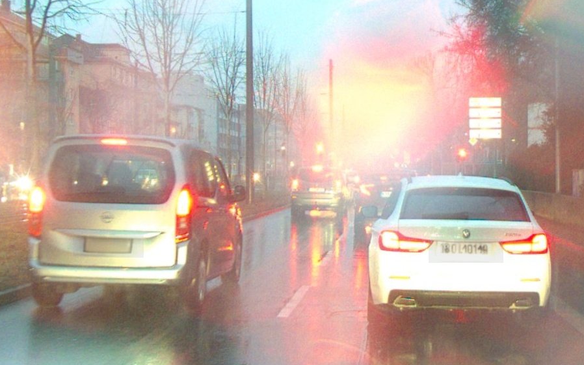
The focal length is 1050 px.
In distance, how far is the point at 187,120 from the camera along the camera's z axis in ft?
35.0

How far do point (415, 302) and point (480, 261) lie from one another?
70 centimetres

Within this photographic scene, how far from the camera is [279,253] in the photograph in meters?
10.4

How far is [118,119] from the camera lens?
10734 millimetres

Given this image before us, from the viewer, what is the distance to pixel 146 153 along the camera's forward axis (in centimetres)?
1070

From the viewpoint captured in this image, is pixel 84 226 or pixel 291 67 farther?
pixel 291 67

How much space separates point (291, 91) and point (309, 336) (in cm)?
4745

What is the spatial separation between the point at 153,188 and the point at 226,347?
166 cm

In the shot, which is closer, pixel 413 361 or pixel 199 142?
pixel 413 361

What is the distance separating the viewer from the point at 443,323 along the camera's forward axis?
31.5 feet

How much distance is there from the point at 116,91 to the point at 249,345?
2747 mm

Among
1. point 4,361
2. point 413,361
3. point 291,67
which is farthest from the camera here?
point 291,67

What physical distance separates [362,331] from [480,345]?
1.10m

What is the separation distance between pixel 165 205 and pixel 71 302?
1245 mm

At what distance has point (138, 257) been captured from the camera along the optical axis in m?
10.6

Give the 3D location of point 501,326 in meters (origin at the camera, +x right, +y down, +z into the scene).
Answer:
(1.93, 1.27, 9.55)

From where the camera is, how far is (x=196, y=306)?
34.8 feet

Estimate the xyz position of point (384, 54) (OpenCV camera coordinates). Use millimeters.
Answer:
(5119, -6801, 58362)

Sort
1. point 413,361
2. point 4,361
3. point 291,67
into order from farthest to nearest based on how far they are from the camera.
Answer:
point 291,67, point 4,361, point 413,361

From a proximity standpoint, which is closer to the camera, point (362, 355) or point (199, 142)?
point (362, 355)

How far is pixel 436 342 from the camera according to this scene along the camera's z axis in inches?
379

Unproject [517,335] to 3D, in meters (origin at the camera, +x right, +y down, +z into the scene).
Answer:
(2.08, 1.35, 9.57)

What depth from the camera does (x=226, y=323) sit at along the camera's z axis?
34.7 ft
